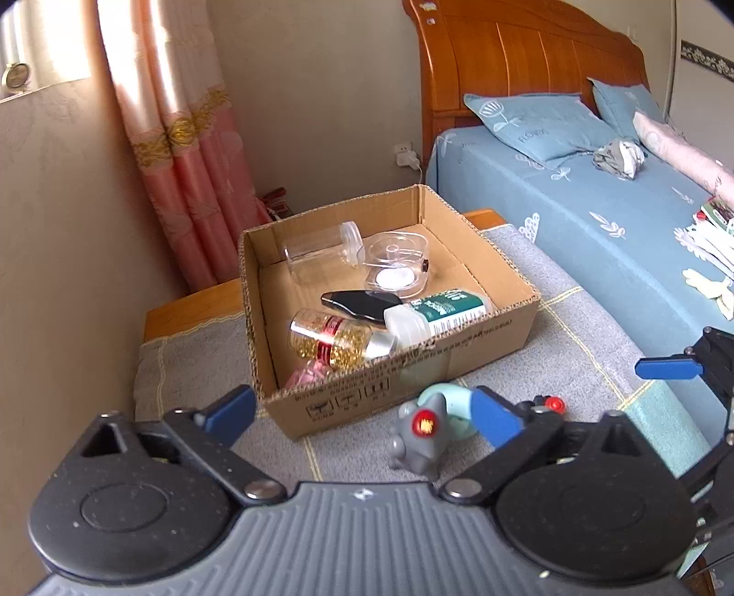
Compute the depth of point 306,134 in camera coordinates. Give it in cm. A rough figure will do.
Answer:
Somewhere near 118 cm.
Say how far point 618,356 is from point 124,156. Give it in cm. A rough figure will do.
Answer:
My estimate is 82 cm.
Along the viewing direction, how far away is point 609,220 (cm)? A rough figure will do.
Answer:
Depth: 68 cm.
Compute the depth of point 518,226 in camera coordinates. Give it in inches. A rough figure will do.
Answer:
That's 35 in.
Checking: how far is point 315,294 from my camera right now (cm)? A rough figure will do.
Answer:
Somewhere near 40 cm.
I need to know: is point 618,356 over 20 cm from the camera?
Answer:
yep
